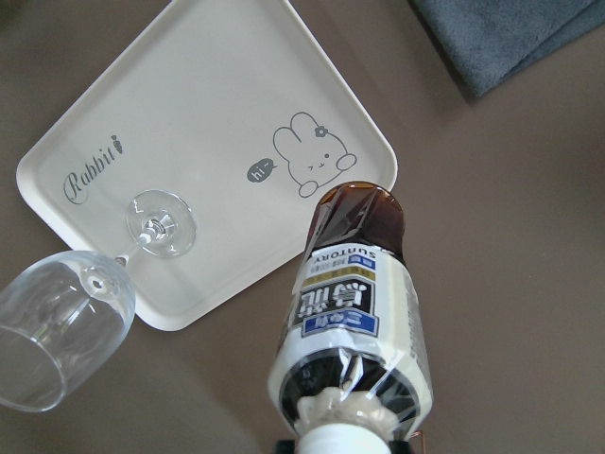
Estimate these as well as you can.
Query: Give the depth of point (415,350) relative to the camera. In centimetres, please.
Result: 15.2
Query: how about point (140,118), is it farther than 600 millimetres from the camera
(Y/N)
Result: N
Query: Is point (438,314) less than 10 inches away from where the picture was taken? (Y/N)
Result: N
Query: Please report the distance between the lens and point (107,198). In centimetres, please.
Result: 41.9
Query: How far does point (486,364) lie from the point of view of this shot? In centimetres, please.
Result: 43.5
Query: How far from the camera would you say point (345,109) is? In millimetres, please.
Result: 355
